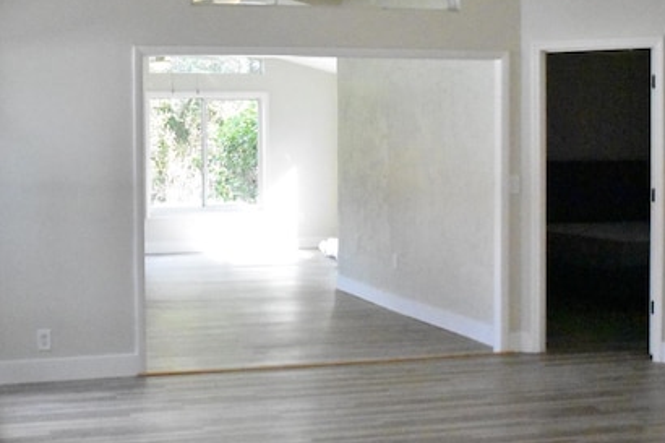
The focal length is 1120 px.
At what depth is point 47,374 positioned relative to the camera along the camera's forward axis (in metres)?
6.38

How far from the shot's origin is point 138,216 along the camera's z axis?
647 cm

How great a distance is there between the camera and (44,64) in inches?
247

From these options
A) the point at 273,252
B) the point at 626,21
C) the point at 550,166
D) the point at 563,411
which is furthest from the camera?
the point at 273,252

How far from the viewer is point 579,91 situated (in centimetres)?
1038

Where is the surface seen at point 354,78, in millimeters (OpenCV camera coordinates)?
(191, -1246, 9714)

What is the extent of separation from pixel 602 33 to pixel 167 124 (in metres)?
7.50

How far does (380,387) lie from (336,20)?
2.21 meters

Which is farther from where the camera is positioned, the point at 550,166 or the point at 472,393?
the point at 550,166

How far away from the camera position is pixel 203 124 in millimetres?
13405

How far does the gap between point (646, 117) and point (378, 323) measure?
152 inches

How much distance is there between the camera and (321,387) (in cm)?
623

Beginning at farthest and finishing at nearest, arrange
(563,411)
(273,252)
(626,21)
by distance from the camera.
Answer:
1. (273,252)
2. (626,21)
3. (563,411)

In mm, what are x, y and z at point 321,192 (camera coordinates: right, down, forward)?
(-130, -360, 13738)

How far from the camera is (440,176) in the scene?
8.17m

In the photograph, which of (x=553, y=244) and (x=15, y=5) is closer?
(x=15, y=5)

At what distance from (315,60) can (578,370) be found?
23.3 ft

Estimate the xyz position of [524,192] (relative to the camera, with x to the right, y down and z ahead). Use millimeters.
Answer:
(1229, -187, 7129)

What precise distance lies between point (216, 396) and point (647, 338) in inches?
127

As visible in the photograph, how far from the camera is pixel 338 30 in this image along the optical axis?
675 centimetres

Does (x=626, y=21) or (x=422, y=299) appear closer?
(x=626, y=21)

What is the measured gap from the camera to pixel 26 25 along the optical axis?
20.4 ft

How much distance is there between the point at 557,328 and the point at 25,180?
3922 millimetres
